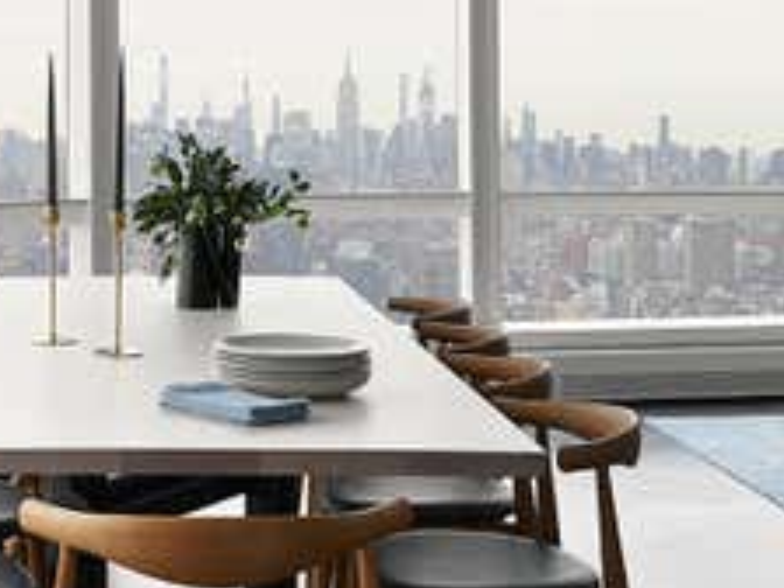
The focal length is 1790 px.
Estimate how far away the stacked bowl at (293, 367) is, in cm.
287.5
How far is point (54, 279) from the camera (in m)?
3.628
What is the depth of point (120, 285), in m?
3.383
